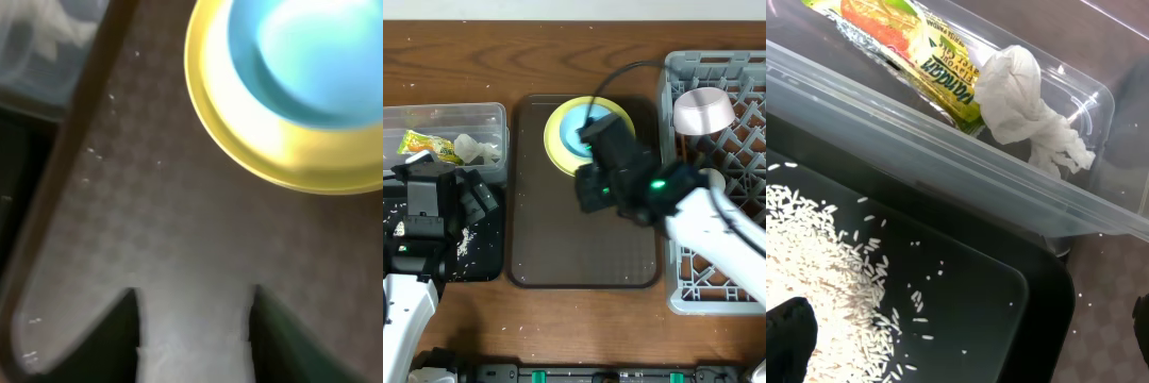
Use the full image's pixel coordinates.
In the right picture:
Along the tool axis, the white tissue at pixel (1029, 101) sits beyond the tool tip by 5.1 in.
From the wrist cam's viewpoint, getting the tool on the white tissue at pixel (1029, 101) means going up.
The axial distance from the jaws to the orange-and-green snack wrapper at pixel (917, 53) is 6.9 in.
Horizontally, the white tissue at pixel (1029, 101) is offset from the gripper to the right.
The arm's lateral step to align the jaws with the orange-and-green snack wrapper at pixel (917, 53) is 1.4 in left.
For the fingertips to be even with the black tray at pixel (981, 308), the arm must advance 3.5 in.
